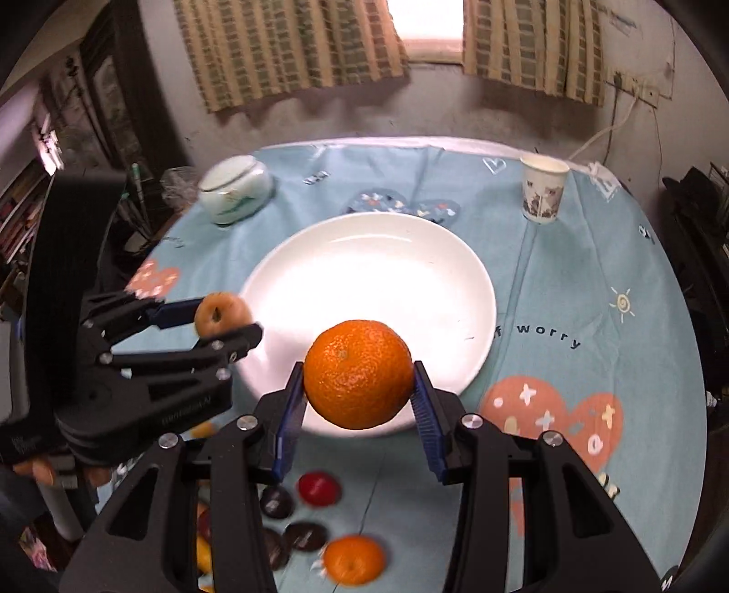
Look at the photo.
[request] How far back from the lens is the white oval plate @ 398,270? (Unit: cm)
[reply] 30.1
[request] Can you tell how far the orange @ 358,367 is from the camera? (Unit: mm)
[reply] 94
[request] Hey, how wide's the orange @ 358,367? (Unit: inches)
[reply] 1.6
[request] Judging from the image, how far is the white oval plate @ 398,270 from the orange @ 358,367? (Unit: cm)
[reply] 21.8
